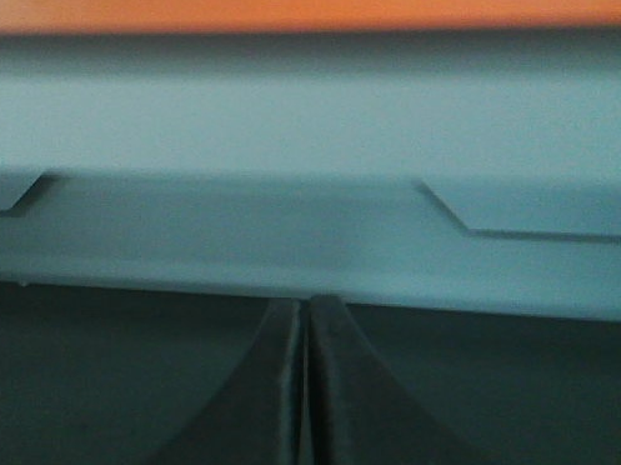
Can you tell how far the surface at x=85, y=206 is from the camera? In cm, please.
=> 100.0
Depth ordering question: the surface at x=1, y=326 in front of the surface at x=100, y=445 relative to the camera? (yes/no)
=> no
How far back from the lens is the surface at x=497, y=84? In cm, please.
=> 23.7
